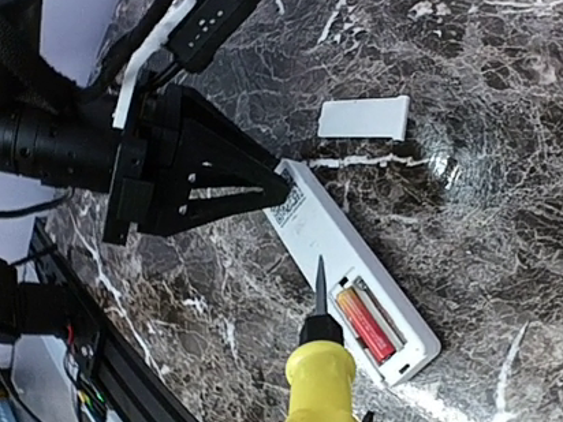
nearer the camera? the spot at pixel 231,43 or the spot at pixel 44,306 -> The spot at pixel 231,43
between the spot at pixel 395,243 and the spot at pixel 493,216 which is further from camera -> The spot at pixel 395,243
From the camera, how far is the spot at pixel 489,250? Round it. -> 8 inches
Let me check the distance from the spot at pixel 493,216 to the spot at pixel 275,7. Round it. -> 10 inches
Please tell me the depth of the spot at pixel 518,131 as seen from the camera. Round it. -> 8 inches
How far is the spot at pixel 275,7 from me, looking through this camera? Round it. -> 14 inches
